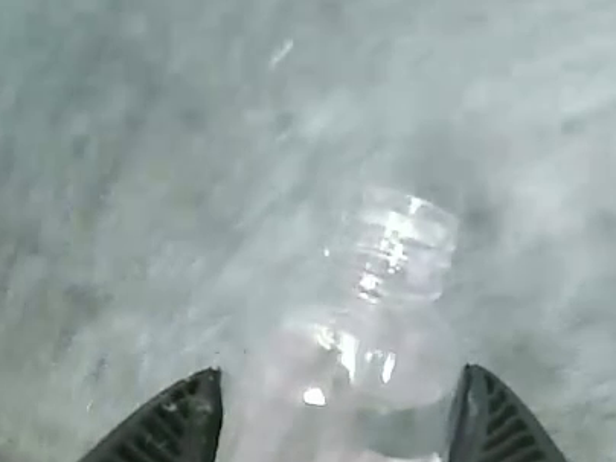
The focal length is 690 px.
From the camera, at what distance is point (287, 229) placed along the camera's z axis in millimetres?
143

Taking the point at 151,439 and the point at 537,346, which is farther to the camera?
the point at 537,346

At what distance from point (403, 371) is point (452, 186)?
0.039m

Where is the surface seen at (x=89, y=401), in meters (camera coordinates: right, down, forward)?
(-0.049, 0.038, 0.154)

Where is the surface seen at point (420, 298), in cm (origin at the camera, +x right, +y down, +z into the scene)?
(2.3, 1.4, 13.8)

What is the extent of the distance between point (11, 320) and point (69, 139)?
4.2 cm

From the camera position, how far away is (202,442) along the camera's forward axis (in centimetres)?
11.3

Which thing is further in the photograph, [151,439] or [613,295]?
[613,295]

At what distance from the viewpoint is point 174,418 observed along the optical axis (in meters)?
0.113

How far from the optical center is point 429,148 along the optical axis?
13.8 centimetres

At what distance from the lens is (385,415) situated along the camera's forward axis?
0.136 meters

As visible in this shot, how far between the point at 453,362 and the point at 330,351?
0.026 m

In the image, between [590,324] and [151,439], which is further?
[590,324]

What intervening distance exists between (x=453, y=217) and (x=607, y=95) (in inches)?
1.47

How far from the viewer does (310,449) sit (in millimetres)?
138

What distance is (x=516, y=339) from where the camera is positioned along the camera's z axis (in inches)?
5.81

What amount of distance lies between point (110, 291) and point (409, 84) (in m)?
0.075

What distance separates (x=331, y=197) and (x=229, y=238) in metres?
0.023

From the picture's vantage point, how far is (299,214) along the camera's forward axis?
0.466 feet

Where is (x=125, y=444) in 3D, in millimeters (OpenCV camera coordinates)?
(-28, 32, 104)

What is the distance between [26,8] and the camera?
0.134m
